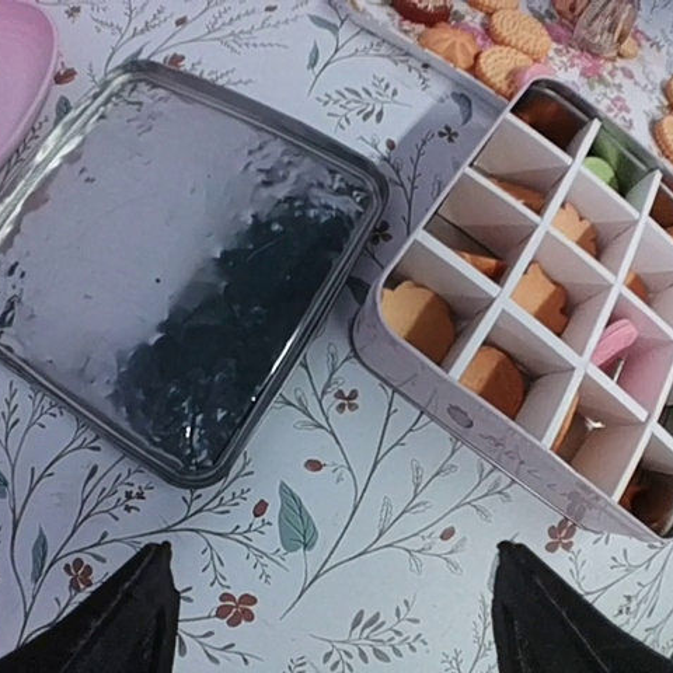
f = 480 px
Question: If a reach ended at the lid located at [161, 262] instead of the pink cookie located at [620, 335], which way must the arm go to fix it, left or right?
Answer: Right.

Question: A robot computes the horizontal offset from the pink cookie to the lid in image pixels, with x increasing rightward. Is that offset negative or positive?
Answer: Negative.

Question: Assuming grippers parked at each side edge of the image and the closer one picks things up, will the right gripper pick up the divided tin located at [651, 419]?
Answer: Yes.

